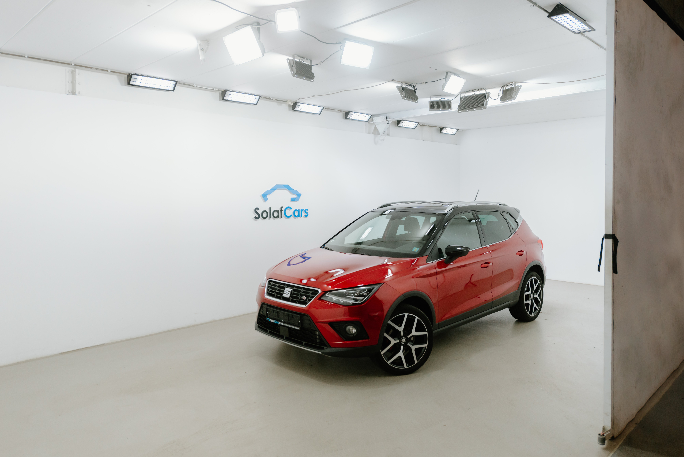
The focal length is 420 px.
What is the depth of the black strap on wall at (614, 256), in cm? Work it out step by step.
Edge pixels: (605, 234), (599, 271)
Physical size ≈ 21.8 cm
Size in the image = √((605 - 599)² + (271 - 234)²) = 37 px
Depth = focal length · physical size / size in the image = 420 · 21.8 / 37 = 247.5 cm
